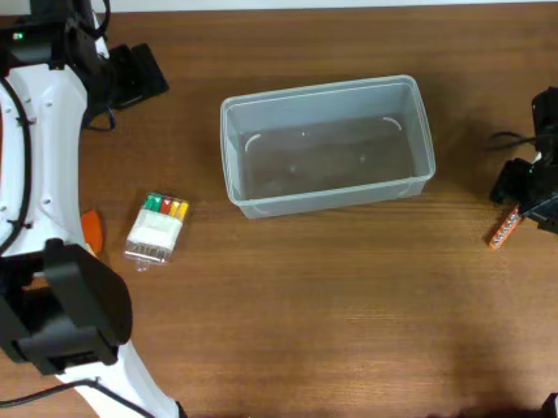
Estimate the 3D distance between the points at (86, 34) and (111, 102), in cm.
14.4
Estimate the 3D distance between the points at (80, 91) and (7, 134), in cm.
7.7
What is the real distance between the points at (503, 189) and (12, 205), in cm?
60.6
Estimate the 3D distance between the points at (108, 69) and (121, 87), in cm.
4.9
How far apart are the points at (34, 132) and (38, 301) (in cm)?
14.3
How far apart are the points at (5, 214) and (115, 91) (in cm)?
26.7
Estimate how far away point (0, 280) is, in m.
0.49
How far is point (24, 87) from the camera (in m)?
0.52
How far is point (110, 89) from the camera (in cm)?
68.5
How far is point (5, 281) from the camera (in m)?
0.49
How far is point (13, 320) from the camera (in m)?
0.47
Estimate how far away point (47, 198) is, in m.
0.48
